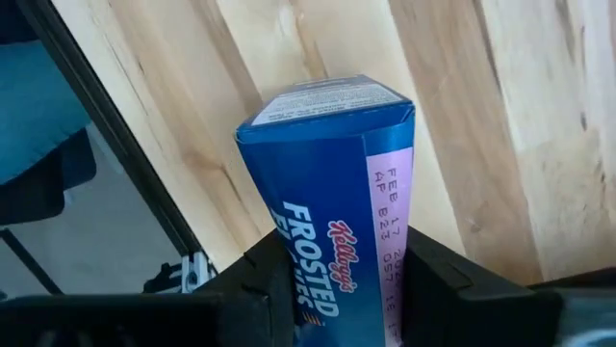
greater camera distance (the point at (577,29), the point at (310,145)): point at (577,29)
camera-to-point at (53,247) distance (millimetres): 1329
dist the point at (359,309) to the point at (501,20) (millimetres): 168
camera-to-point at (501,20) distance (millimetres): 164
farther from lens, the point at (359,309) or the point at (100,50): point at (100,50)
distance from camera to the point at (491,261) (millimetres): 219
